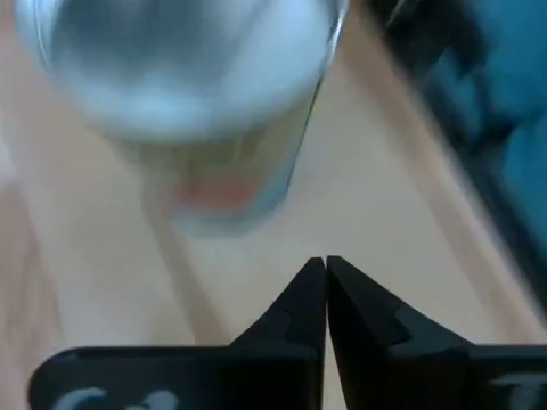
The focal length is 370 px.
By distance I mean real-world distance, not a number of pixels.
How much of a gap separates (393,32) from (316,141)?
0.239ft

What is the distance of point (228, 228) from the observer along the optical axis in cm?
16.2

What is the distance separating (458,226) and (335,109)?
0.080m

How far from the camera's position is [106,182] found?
165 mm

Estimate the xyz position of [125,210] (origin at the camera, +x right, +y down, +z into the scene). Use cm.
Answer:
(-6.4, 0.2, 16.2)

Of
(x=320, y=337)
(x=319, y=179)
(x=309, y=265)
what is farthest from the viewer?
(x=319, y=179)

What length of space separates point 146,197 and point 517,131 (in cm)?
18.3

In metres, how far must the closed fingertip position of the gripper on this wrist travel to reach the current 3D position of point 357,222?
0.062

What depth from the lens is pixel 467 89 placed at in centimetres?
18.5

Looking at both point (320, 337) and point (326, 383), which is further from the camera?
point (326, 383)

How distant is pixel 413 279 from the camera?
16.0 centimetres

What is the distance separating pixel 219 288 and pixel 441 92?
14.4 centimetres

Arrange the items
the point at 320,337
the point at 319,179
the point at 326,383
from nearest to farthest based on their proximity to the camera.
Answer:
1. the point at 320,337
2. the point at 326,383
3. the point at 319,179

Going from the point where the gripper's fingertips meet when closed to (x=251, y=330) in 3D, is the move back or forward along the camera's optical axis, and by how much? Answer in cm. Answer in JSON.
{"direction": "back", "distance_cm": 4.5}

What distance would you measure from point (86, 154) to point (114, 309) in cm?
6.9

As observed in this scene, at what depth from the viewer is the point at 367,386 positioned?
0.220ft

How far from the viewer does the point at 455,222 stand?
0.167m

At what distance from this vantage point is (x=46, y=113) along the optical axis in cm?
17.1

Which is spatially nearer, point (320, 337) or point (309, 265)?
point (320, 337)

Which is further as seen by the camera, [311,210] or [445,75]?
[445,75]

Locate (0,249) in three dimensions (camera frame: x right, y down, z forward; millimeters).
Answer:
(-112, 19, 155)

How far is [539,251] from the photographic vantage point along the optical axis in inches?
6.48

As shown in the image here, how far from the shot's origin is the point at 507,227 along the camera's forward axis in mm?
167

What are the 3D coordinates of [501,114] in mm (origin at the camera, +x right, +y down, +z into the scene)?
(116, -46, 182)

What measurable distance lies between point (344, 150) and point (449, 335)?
123 mm

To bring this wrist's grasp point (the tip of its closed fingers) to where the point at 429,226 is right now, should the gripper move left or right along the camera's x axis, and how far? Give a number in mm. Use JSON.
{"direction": "right", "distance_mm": 57}

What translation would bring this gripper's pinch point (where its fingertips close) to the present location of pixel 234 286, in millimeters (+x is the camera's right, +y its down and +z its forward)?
(-31, 14, 47)
